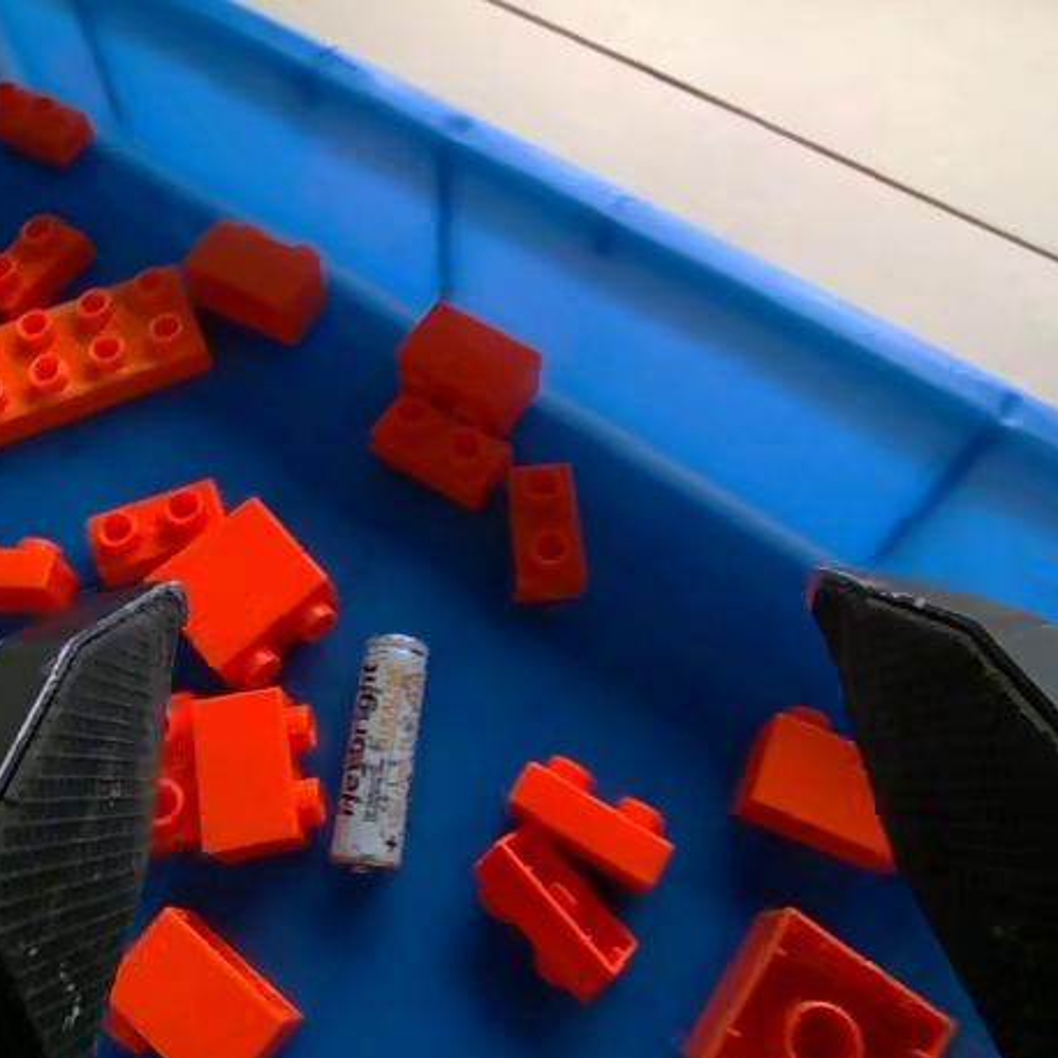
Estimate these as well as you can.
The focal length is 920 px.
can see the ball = N
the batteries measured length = 4.5 centimetres
